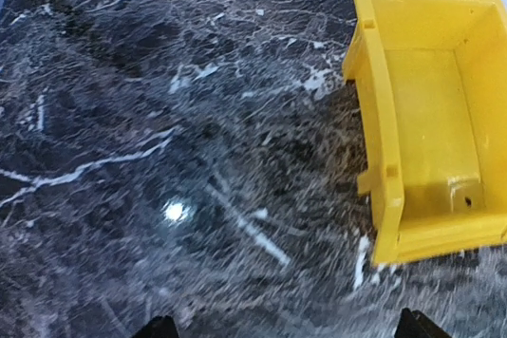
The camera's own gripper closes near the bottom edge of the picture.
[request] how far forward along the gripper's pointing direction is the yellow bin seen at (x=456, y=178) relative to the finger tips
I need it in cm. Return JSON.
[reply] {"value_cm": 14.8}
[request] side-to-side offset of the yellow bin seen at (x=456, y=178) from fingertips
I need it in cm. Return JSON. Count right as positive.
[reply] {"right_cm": 13.8}
